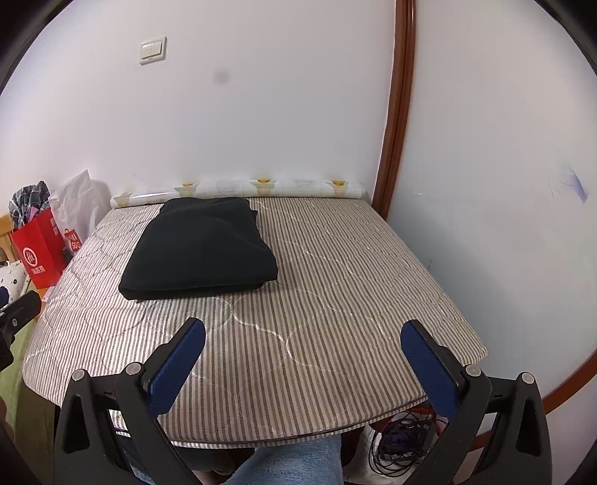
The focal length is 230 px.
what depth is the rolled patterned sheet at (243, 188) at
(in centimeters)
The depth is 71.5 cm.
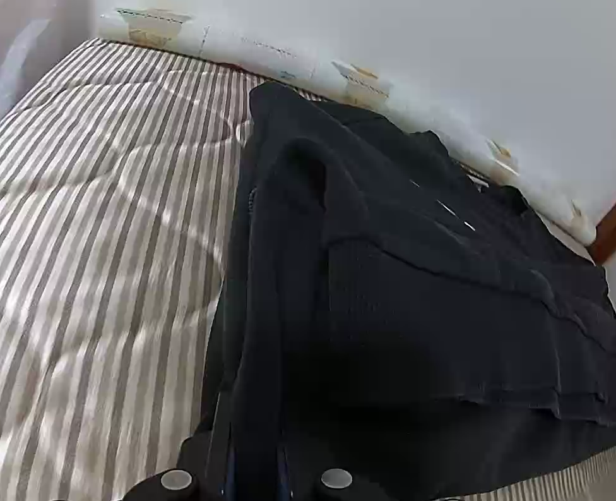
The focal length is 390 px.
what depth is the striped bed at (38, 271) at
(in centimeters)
The depth is 16.8 cm.
